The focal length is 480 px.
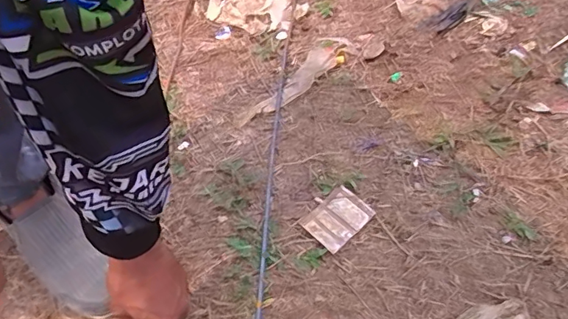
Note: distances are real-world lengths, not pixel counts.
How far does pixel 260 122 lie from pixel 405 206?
250 millimetres

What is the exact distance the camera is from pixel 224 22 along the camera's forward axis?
868 mm

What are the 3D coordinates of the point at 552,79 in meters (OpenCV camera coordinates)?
(0.410, -0.122, 0.722)

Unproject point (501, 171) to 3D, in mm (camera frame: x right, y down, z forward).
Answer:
(296, 16, 640)

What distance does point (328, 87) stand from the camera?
759 millimetres

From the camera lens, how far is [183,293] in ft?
1.588

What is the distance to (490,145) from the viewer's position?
66.6 cm

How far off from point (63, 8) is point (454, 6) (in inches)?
30.46

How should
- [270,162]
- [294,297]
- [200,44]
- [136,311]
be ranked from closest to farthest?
[136,311] < [294,297] < [270,162] < [200,44]

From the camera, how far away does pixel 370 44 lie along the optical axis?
80.0 centimetres

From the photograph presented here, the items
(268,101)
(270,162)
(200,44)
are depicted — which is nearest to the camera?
(270,162)

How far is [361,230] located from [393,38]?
15.17 inches

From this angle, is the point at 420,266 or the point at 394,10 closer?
the point at 420,266

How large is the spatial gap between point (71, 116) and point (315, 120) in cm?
43.4

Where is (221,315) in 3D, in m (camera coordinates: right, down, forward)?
(-0.072, 0.180, 0.547)

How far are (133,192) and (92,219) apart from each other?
0.144 ft

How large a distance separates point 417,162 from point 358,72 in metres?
0.205

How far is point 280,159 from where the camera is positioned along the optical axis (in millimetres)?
682

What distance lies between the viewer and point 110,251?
428 mm

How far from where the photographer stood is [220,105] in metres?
0.759

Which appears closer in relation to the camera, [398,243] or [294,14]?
[398,243]

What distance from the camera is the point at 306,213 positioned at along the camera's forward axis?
626 millimetres
